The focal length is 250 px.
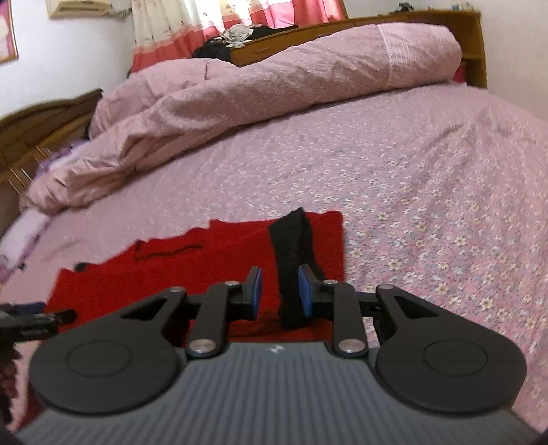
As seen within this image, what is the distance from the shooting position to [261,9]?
6.548 feet

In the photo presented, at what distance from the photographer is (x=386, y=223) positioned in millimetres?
244

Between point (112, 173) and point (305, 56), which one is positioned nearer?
point (305, 56)

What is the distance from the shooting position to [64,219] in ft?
2.185

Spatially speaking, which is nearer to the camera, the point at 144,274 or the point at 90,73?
the point at 144,274

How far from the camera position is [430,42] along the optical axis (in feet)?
1.675

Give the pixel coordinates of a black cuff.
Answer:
[294, 253]

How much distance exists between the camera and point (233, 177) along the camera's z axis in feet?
1.499

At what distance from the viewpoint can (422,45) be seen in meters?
0.519

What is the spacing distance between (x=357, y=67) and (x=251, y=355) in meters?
0.671

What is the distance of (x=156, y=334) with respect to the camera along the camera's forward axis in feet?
0.186

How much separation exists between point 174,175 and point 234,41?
81.37 inches

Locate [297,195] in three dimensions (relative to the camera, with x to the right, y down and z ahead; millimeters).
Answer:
(25, -21, 337)

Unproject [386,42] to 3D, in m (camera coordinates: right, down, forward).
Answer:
(0.314, -0.488, 0.568)

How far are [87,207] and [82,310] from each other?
559 millimetres

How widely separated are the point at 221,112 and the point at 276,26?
2.142m

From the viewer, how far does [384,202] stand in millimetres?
268

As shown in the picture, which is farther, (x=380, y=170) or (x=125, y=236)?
(x=125, y=236)
